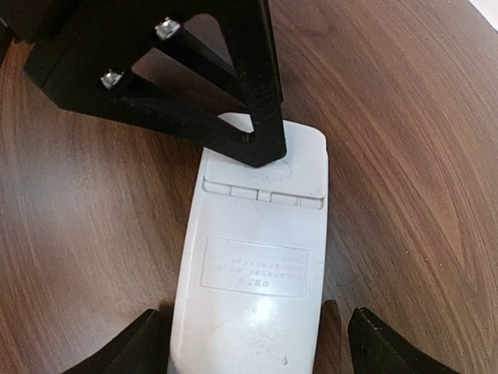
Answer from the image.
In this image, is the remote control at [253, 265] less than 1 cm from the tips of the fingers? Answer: No
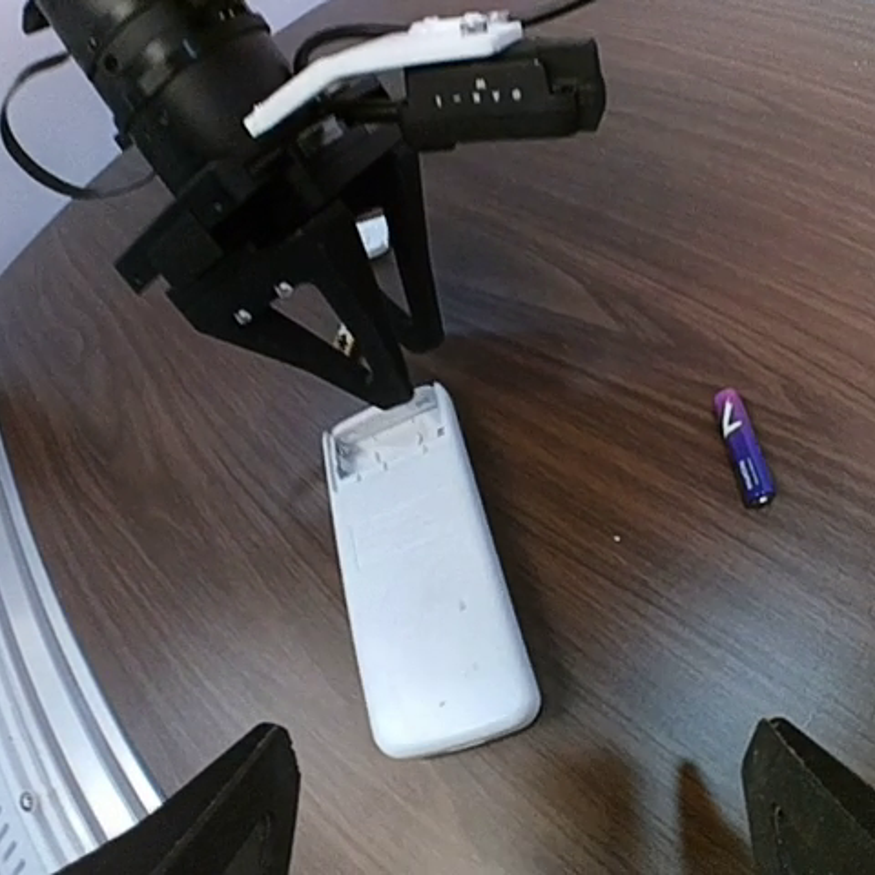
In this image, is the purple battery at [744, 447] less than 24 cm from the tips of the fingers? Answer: Yes
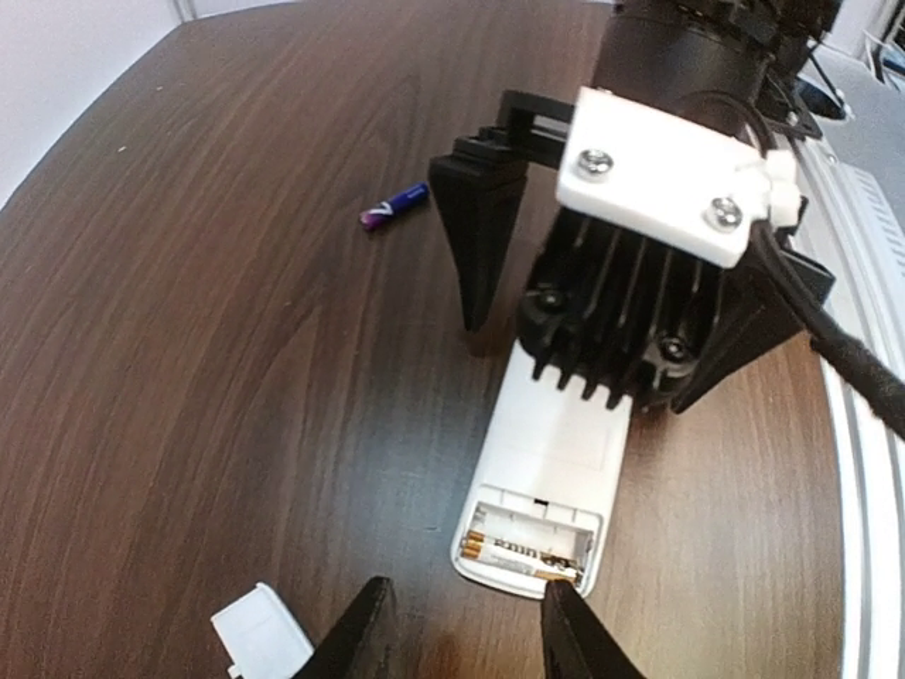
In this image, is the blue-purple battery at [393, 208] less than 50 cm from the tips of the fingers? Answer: Yes
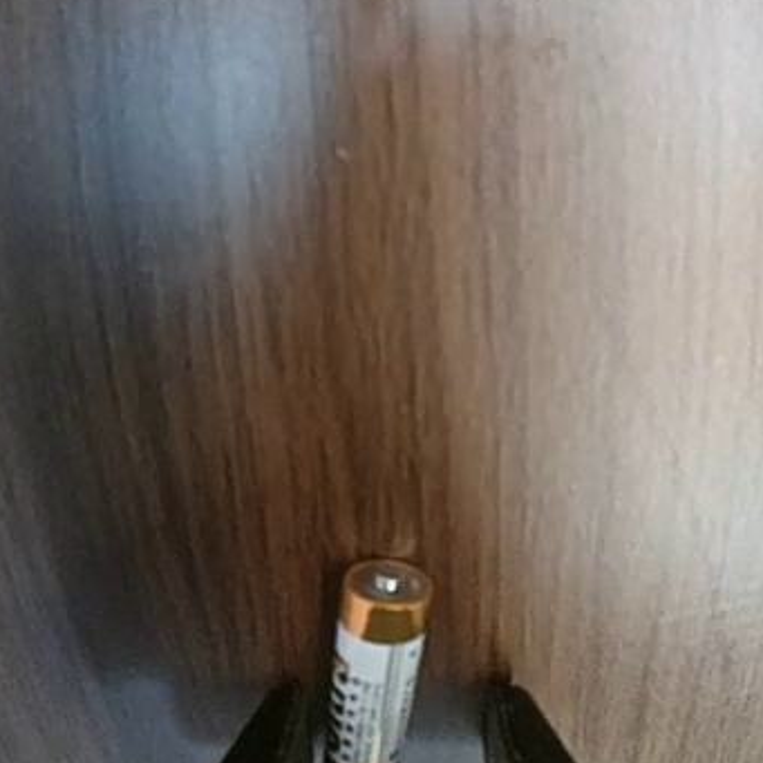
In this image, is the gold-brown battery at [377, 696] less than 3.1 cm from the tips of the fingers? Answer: Yes
